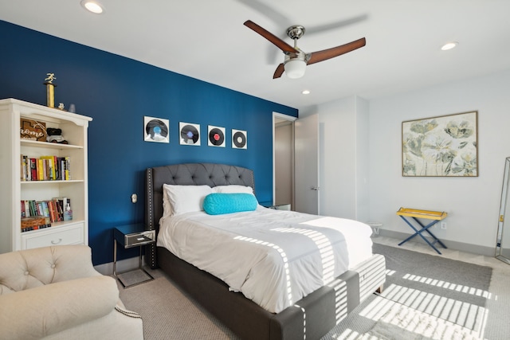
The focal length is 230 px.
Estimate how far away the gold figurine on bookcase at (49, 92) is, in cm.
217.0
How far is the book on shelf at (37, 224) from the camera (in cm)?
199.3
